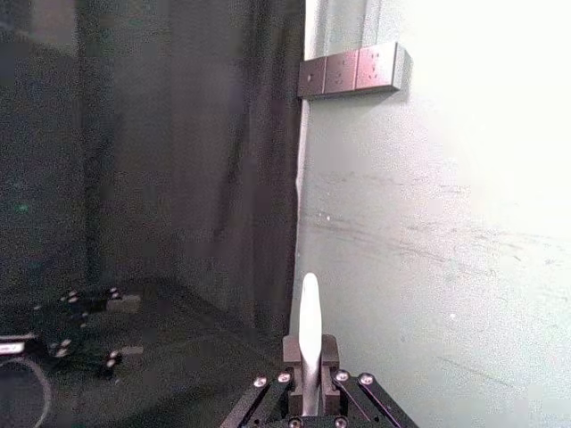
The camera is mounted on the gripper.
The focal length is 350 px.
Work out how far the point at column 275, row 176 is from the point at column 53, row 198. [millimetres] A rough figure will do.
Answer:
490 millimetres
Please report the distance between the lens and the point at column 53, row 198. [millimetres] A rough figure will do.
Answer:
704 millimetres
I want the one farther from the camera, the point at column 454, row 89 or the point at column 277, row 273.
Answer:
The point at column 277, row 273
